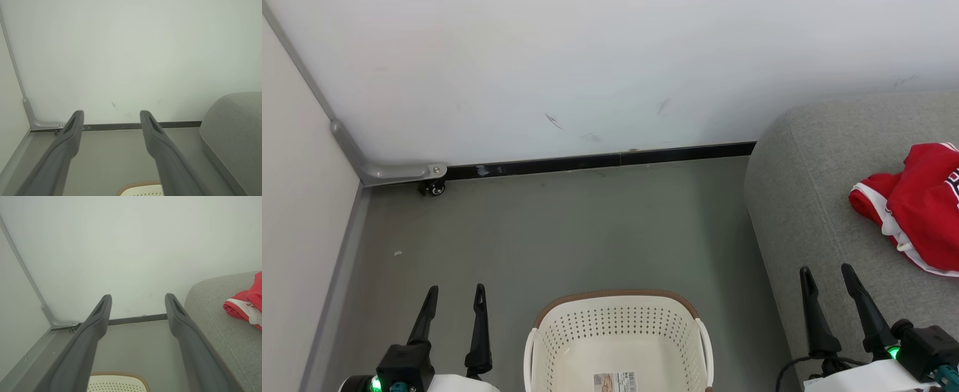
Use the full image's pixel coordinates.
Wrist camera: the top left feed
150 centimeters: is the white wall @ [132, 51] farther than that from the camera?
No.
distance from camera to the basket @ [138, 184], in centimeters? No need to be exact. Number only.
45
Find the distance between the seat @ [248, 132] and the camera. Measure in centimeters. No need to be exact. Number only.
51
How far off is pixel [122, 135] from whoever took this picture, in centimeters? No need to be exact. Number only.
89
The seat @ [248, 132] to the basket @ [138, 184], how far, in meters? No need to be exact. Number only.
0.41
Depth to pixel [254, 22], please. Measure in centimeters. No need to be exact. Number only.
74
